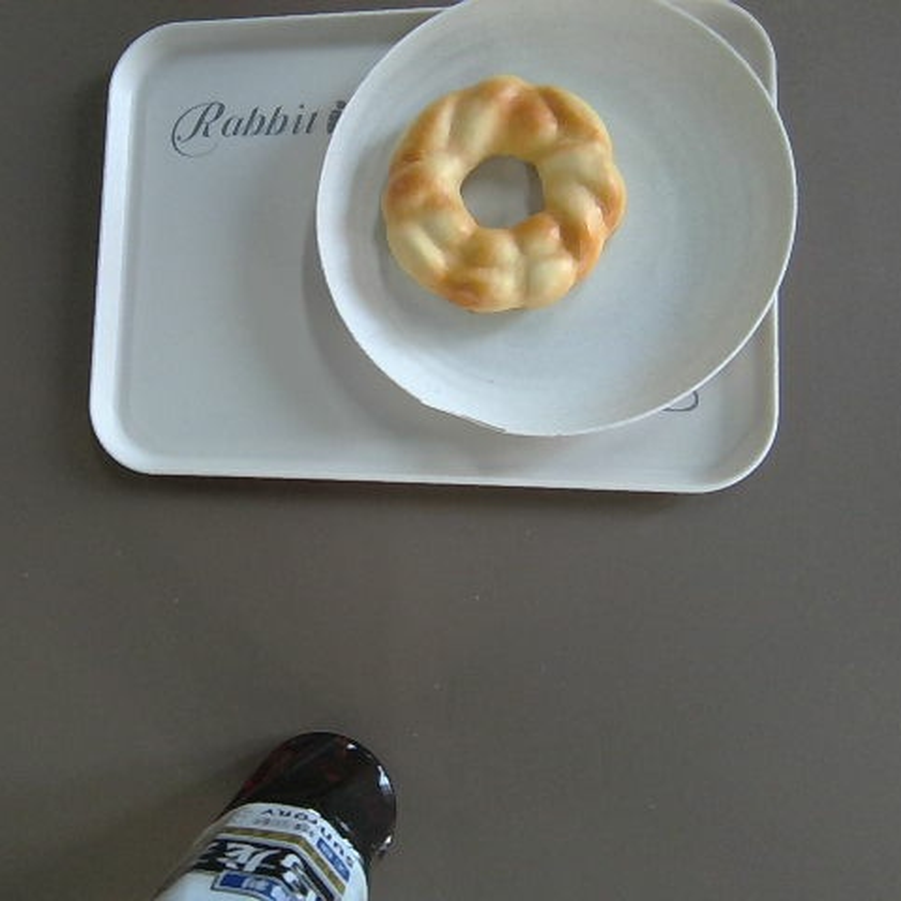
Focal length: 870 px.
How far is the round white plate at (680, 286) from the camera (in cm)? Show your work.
Actual size ≈ 20.1 cm
Edge pixels: (318, 217), (794, 217)
Size in the image = 794 − 318 = 476 px
Depth = focal length × actual size ÷ size in the image = 870 × 20.1 ÷ 476 = 36.7 cm
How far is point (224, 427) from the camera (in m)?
0.416
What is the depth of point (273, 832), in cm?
27.2
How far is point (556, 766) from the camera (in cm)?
37.9
